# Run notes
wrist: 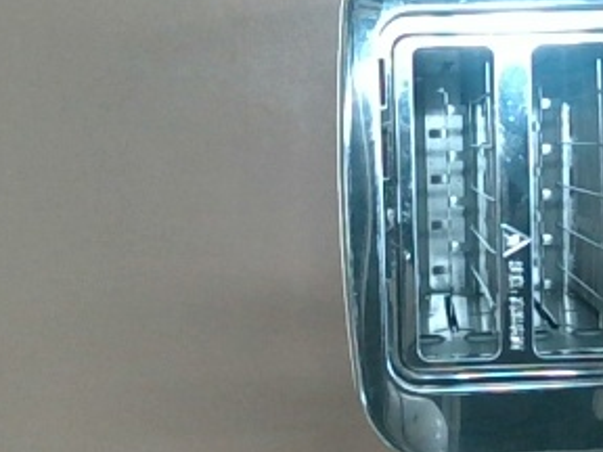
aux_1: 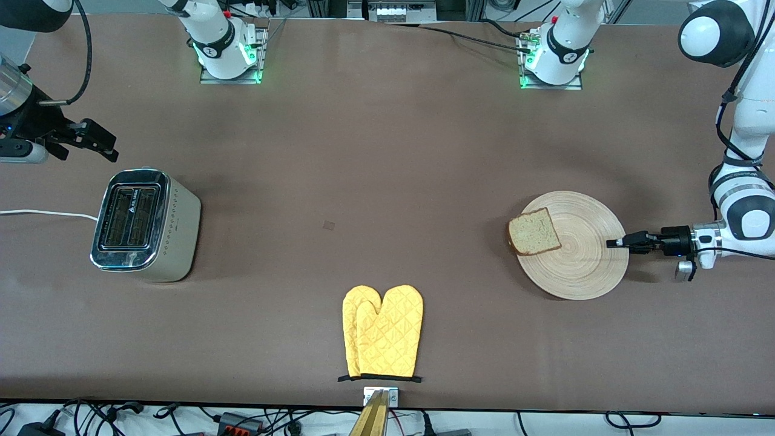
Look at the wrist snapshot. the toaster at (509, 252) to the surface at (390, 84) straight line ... 9 cm.
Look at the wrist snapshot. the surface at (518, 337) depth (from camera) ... 36 cm.
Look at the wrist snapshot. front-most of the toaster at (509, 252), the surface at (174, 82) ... The toaster at (509, 252).
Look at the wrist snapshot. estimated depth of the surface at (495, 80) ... 35 cm.
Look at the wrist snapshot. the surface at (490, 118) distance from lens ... 36 cm.
